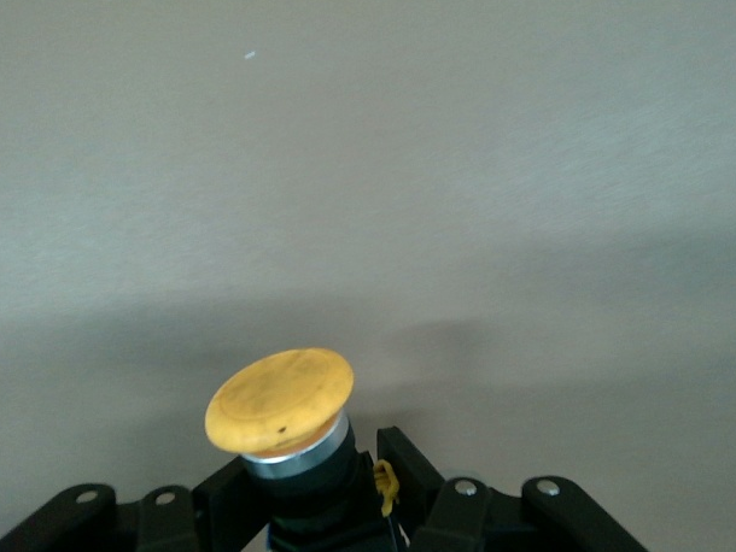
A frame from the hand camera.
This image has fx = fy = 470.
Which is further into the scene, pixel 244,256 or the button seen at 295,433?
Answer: Pixel 244,256.
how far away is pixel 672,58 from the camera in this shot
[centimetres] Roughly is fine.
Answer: I'd estimate 20 centimetres.
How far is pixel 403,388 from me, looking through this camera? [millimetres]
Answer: It's roughly 213 millimetres from the lens.
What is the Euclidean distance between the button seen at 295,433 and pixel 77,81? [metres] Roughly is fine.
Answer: That's roughly 0.20 metres.
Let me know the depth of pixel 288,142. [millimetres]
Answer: 207 millimetres or so.
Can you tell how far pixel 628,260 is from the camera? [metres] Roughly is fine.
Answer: 0.20 metres, roughly.
